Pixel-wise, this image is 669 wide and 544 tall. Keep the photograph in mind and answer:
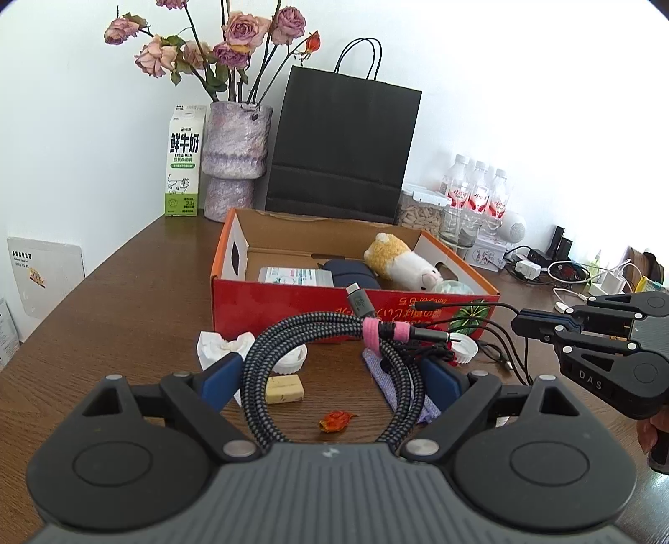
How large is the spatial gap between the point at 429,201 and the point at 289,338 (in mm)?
532

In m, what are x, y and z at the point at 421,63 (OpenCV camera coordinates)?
(0.203, -0.491, 0.562)

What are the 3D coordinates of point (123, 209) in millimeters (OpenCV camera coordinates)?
(-540, -184, 667)

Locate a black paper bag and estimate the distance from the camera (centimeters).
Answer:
(343, 151), 55.2 centimeters

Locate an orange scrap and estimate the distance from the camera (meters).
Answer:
[335,421], 0.219 meters

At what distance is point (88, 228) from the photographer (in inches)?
26.62

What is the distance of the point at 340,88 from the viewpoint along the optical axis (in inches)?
19.84

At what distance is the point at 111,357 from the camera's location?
0.235 meters

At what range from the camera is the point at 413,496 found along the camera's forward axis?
0.044 meters

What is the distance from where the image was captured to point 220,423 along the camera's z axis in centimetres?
6.8

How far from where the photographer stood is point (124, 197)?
0.653 meters

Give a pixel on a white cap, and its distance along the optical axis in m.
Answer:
[464, 350], 0.327 m

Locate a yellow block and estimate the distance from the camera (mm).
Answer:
(284, 389), 241 mm

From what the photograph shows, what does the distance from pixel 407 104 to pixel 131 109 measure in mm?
637

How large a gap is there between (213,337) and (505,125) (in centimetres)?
79.1

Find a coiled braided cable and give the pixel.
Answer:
(256,380)

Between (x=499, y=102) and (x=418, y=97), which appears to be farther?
(x=499, y=102)

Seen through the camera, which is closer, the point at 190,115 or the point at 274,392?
the point at 274,392

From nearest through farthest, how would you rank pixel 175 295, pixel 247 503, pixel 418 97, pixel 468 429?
pixel 247 503, pixel 468 429, pixel 175 295, pixel 418 97

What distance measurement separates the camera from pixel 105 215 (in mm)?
667

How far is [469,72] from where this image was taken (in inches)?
22.43

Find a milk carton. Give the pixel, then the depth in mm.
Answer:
(184,163), 547 mm

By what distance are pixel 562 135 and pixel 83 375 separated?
1100mm
